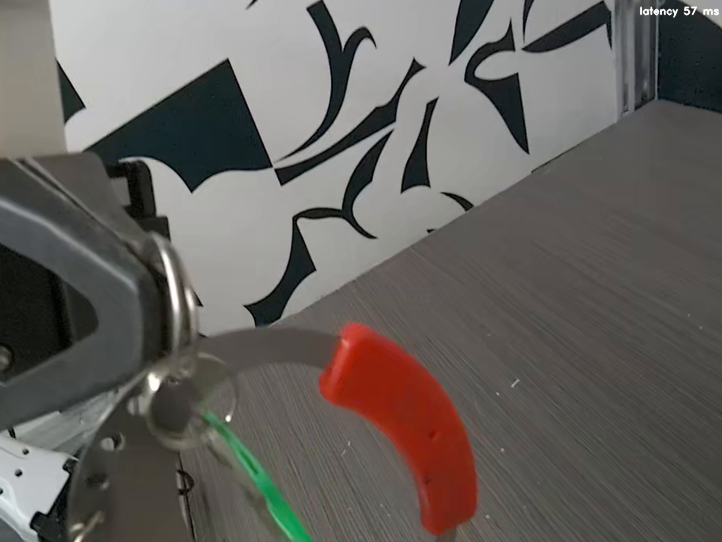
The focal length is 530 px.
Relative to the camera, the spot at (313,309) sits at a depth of 68.5 centimetres.
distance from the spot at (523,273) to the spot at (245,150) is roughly 34.2 centimetres
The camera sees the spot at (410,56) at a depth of 69.1 centimetres.
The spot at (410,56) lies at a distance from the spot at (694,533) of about 52.1 centimetres.
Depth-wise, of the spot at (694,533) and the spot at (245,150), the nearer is the spot at (694,533).
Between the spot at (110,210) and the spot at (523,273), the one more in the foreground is the spot at (110,210).
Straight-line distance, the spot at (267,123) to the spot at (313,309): 22.4 centimetres.
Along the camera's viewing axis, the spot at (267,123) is 64.4 centimetres out.
